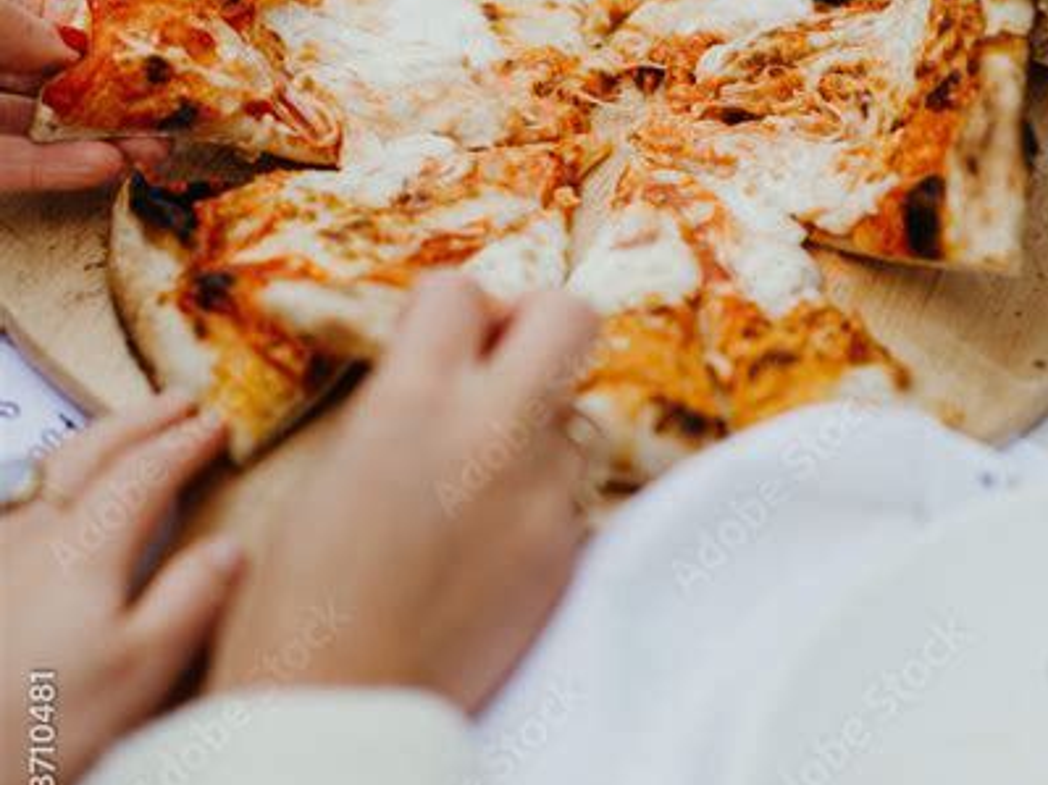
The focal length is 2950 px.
Measure the pizza slice at x=321, y=269 for me, longest side. Answer in cm. Round it. Tell me briefly. Best guess, 14 cm.
What's the range from the camera to the whole pizza cut into slices at x=566, y=111? Answer in cm. Round it. Tell me briefly. About 95 cm.
The pizza slice at x=321, y=269 is how far from the camera? Answer in cm. Round it. Tell me briefly. About 86 cm.
